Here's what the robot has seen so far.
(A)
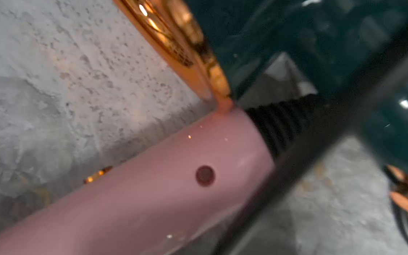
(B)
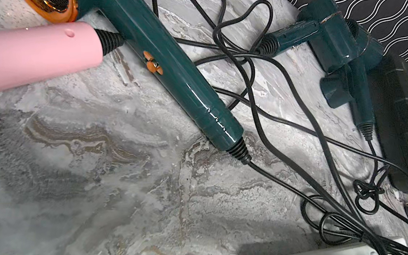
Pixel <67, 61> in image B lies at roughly 19.1 cm from the camera.
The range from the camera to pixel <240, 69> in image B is 31.1 cm.
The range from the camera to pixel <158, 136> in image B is 22.9 cm.
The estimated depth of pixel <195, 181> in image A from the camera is 7.2 cm.
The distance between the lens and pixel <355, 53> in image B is 40.7 cm.
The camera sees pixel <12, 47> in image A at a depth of 11.2 cm.
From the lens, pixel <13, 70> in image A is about 11.2 cm away.
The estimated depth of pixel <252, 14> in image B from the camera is 38.8 cm.
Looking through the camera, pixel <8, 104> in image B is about 18.3 cm away.
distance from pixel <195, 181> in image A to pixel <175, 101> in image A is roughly 4.3 cm
